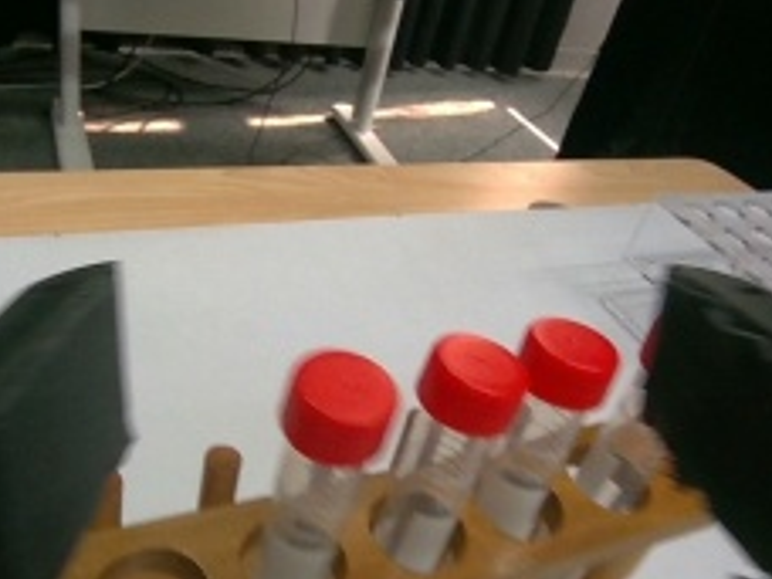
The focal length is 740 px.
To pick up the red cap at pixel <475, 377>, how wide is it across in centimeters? 1.9 cm
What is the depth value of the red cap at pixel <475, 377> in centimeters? 14.1 cm
